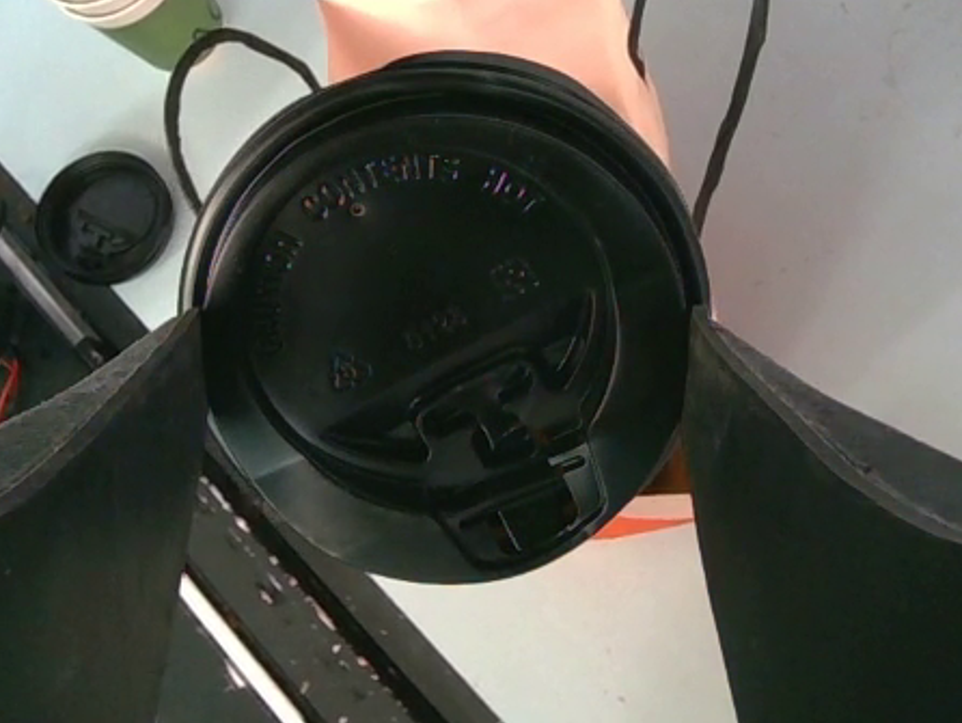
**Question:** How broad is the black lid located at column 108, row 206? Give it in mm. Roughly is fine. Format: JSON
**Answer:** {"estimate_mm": 96}

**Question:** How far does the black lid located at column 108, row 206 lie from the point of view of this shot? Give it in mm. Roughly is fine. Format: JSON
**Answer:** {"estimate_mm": 648}

